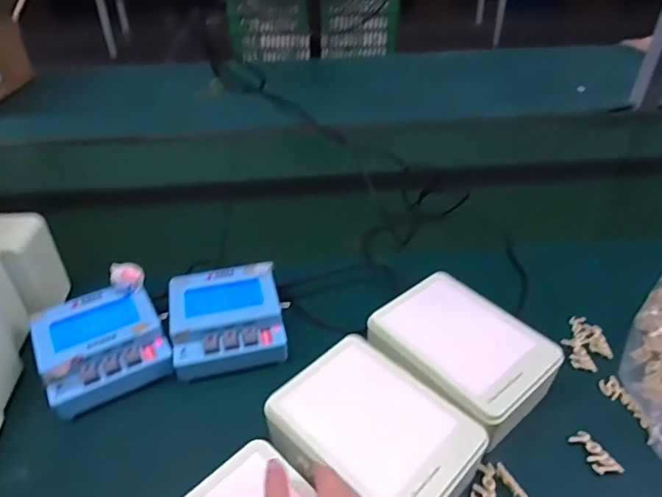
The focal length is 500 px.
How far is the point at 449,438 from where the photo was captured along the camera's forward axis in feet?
1.16

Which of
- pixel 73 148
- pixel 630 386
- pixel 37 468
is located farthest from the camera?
pixel 73 148

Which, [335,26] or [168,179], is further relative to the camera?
[335,26]

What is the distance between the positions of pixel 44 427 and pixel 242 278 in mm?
210

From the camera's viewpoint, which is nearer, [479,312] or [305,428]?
[305,428]

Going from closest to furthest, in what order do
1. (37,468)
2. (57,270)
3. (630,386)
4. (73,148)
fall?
(37,468)
(630,386)
(57,270)
(73,148)

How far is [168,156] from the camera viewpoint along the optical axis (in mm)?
1027

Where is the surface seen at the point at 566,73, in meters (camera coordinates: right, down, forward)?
(0.515, -0.382, 1.084)

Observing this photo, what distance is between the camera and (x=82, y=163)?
38.06 inches

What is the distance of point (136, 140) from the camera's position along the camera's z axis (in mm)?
1007

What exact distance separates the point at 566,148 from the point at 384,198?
69.9cm

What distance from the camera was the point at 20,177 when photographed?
2.969 feet

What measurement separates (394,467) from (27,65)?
1204 mm

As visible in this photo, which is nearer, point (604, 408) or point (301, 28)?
point (604, 408)

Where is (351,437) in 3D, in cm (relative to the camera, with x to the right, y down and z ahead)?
(1.4, 13.4, 35.4)

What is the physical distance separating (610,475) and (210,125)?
91.5 centimetres

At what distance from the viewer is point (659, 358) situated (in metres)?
0.47

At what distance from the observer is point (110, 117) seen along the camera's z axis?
1.01 metres

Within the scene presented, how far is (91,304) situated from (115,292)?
0.02m

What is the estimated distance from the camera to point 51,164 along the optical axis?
0.94 metres

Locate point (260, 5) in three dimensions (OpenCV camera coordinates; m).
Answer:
(-0.256, -0.875, 1.786)

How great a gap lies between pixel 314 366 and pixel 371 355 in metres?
0.05

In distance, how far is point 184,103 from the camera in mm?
1050
